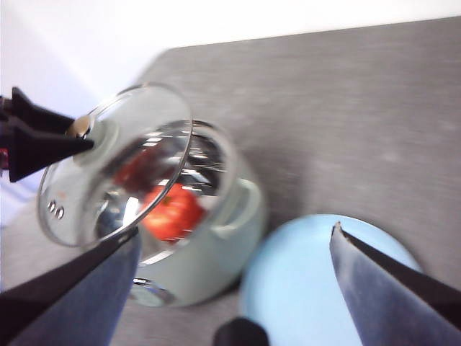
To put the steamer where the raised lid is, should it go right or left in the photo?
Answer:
left
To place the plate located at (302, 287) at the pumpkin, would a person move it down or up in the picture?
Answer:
up
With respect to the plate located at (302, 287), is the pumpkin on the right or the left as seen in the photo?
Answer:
left
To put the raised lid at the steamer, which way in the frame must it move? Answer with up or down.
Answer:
down
